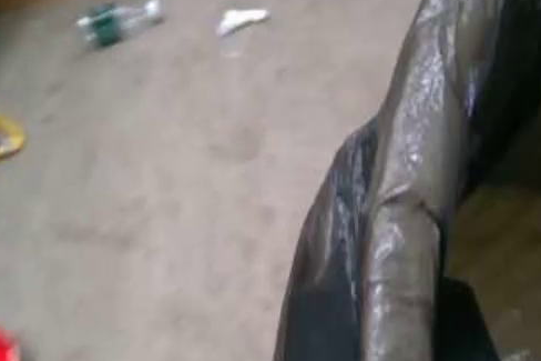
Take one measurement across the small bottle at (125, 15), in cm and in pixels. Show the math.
True size ≈ 17.0 cm
Endpoints: (85, 35), (157, 0)
Size in the image = √((157 - 85)² + (35 - 0)²) = 80 px
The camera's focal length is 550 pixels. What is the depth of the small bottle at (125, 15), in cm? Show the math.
Distance from the camera = focal length · true size / size in the image = 550 · 17.0 / 80 = 116.9 cm
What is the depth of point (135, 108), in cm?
105.6
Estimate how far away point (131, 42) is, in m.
1.215
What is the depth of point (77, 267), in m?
0.819
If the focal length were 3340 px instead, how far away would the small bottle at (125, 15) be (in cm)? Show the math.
Distance from the camera = focal length · true size / size in the image = 3340 · 17.0 / 80 = 709.8 cm
